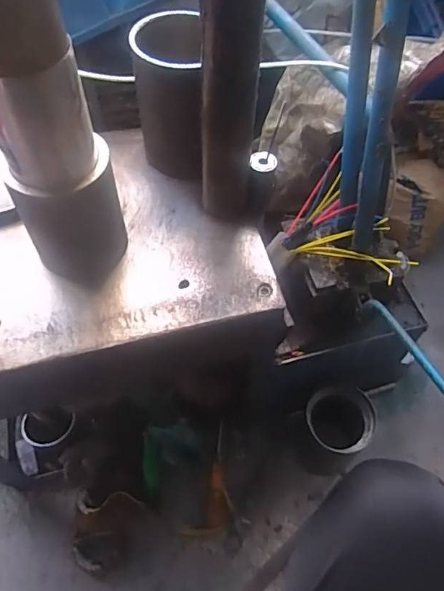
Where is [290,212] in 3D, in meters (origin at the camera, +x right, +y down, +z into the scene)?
(0.120, -0.146, 0.821)

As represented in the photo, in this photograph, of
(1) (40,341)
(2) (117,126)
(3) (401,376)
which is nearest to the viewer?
(1) (40,341)

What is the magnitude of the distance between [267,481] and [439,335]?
1.750 feet

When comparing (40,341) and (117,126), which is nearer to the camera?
(40,341)

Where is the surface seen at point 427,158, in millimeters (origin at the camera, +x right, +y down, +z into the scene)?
(500, -334, 1114)

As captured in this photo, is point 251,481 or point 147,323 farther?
point 251,481

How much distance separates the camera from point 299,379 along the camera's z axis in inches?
36.18

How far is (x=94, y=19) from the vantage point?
0.689m

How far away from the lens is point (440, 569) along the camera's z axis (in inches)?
17.85

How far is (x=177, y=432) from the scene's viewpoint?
2.918 ft

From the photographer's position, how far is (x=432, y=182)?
1.085m

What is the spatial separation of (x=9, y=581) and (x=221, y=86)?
0.831 m

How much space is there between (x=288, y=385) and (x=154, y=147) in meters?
0.502

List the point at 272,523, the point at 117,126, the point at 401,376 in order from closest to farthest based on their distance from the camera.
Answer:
1. the point at 117,126
2. the point at 272,523
3. the point at 401,376

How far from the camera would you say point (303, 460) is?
92.0 cm

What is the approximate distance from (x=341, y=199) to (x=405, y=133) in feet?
1.696

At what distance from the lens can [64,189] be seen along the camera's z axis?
1.669ft

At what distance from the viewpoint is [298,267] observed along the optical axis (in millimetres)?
746

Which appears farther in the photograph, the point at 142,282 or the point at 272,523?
the point at 272,523

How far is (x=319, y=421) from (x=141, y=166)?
2.005 feet

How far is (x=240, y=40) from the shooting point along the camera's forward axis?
1.543 feet

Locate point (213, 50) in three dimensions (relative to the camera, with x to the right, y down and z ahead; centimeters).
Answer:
(-0.8, -25.0, 47.5)

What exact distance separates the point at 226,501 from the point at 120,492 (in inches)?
7.45
